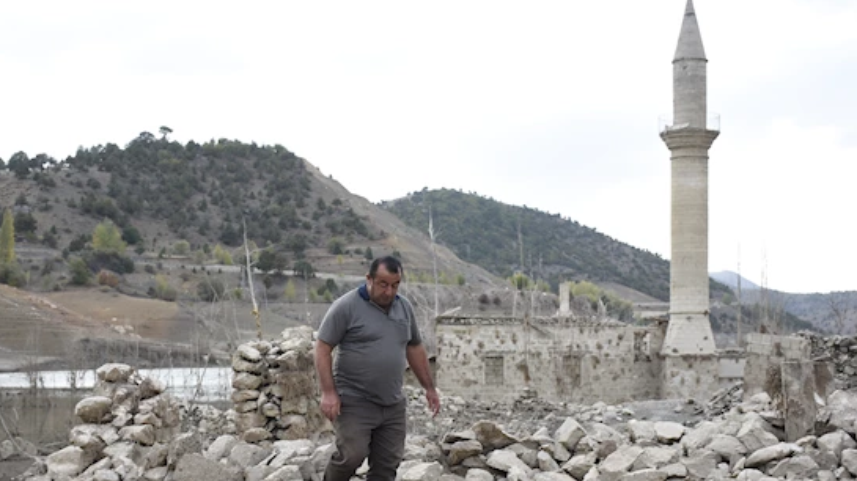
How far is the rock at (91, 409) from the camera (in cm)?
768.0
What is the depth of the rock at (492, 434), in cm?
640.6
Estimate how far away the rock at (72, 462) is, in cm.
727.7
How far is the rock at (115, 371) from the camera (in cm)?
795.7
